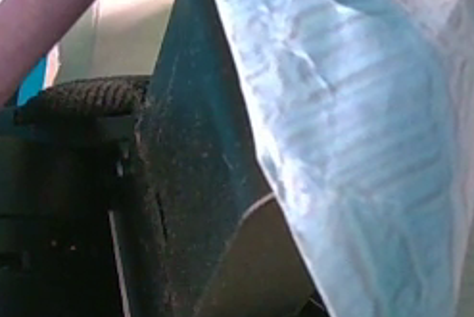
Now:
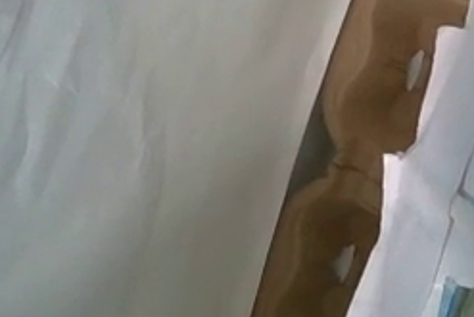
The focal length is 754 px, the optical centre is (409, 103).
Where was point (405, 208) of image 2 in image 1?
moved
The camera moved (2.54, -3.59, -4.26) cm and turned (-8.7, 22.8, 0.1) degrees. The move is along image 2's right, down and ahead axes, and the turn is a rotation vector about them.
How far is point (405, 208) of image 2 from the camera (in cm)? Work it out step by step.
In image 1: it moved, so can't triangulate
Depth by eye: about 15.4 cm
